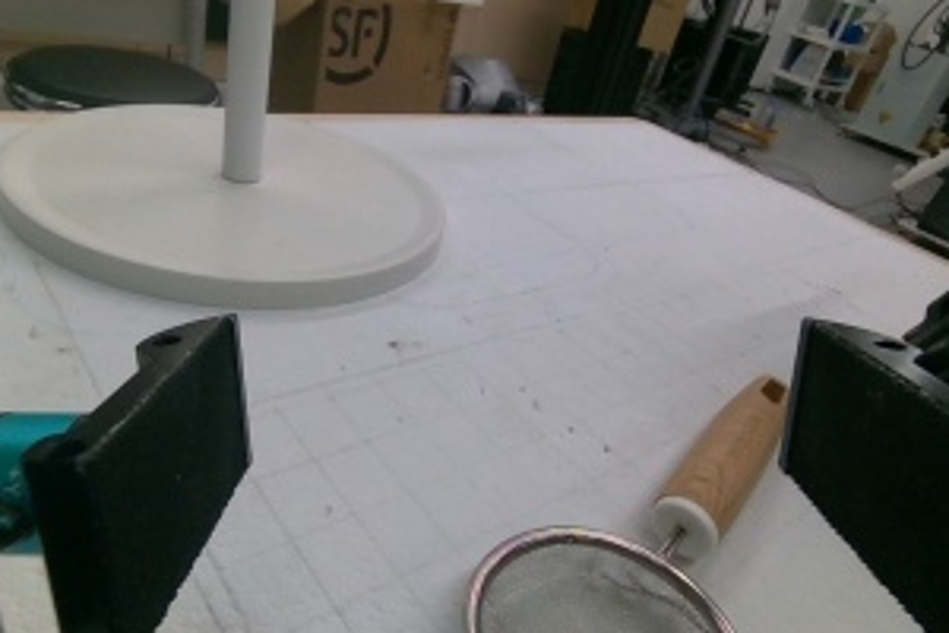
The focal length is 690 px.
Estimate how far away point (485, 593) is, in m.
0.181
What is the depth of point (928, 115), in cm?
430.9
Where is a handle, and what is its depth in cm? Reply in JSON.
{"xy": [707, 488], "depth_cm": 21.2}
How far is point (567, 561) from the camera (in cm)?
19.9
